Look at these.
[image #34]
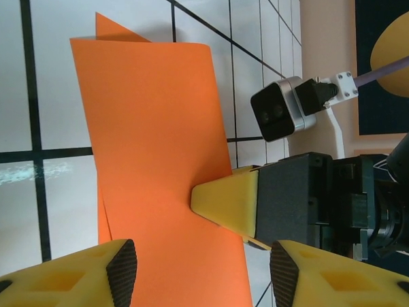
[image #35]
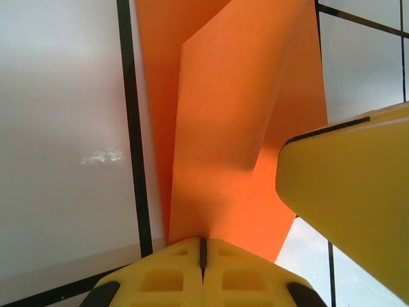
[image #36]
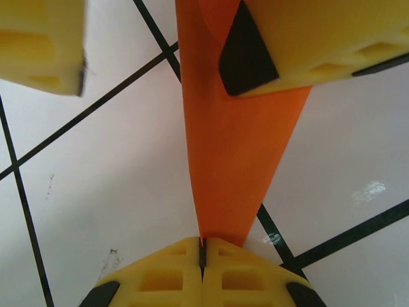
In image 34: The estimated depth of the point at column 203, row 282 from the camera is 159 mm.
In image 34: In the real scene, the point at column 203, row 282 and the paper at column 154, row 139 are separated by 89 mm, point to point.
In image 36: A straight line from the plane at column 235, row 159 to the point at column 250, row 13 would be 48 mm long.
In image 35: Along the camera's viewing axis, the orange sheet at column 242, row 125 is 93 mm out.
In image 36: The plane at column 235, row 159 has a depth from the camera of 98 mm.
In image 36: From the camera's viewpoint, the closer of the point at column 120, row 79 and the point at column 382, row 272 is the point at column 382, row 272.
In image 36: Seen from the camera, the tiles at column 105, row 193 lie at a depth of 117 mm.
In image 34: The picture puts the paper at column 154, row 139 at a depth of 147 mm.
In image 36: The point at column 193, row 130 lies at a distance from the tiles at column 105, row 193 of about 48 mm.
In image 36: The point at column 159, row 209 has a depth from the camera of 107 mm.
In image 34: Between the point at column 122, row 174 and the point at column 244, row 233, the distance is 69 mm.
